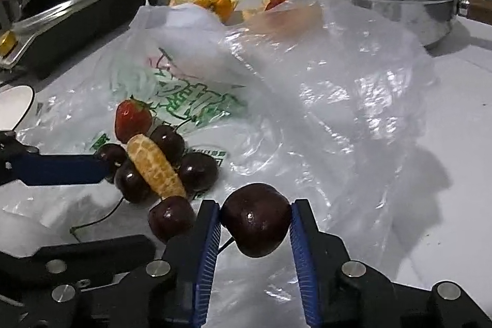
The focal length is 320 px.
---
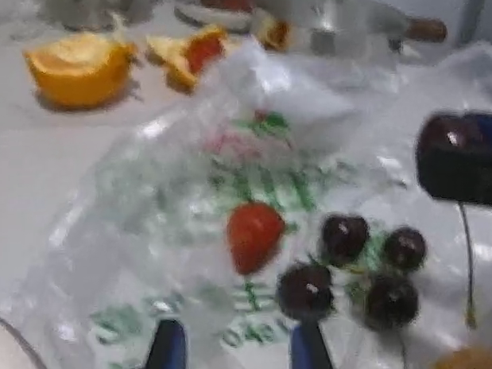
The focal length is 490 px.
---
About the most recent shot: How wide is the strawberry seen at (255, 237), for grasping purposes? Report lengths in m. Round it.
0.03 metres

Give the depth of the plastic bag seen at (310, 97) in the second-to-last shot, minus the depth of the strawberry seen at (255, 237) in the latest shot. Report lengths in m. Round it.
-0.08 metres

